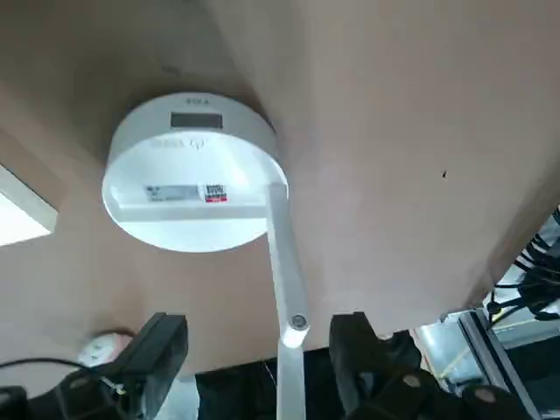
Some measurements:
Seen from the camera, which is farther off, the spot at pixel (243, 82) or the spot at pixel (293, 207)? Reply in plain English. The spot at pixel (293, 207) is more distant.
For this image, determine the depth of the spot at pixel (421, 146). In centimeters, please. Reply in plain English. That's 26.3cm.
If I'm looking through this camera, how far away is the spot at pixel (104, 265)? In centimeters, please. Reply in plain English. The camera is 32.3cm from the spot at pixel (104, 265).
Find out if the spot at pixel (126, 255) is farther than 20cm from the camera Yes.
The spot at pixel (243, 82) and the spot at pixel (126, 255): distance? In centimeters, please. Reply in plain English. It's about 20.4cm.
